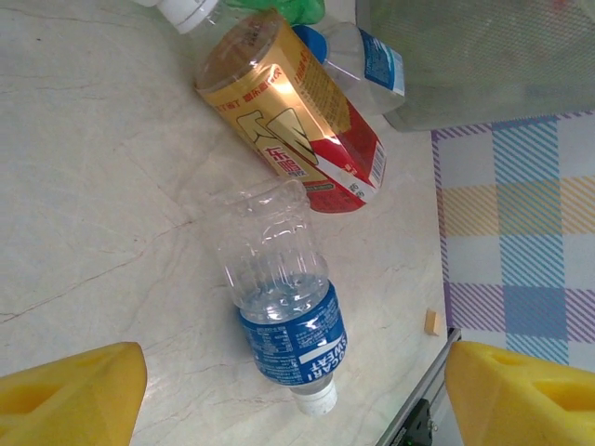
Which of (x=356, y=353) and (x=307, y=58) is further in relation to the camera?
(x=356, y=353)

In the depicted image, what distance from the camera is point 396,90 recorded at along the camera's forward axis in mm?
340

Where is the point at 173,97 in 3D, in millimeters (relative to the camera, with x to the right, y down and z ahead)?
(-70, -74, 213)

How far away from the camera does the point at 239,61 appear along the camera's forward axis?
0.188 m

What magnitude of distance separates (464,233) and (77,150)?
0.634m

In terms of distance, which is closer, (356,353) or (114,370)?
(114,370)

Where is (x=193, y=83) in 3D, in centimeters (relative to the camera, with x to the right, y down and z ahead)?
(-6.1, -8.7, 22.4)

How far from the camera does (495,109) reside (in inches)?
15.52

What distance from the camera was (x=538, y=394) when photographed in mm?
64

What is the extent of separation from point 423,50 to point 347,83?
0.131 meters

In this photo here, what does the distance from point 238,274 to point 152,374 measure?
7.1 centimetres

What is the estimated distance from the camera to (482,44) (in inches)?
13.11

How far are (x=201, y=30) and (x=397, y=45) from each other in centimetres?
25.6

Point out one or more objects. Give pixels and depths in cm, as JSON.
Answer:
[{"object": "blue label", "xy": [289, 316], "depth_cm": 21.0}]

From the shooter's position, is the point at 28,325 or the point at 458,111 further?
the point at 458,111

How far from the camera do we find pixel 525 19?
1.004ft

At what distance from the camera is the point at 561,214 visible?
1.846ft

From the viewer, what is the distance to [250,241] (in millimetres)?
195
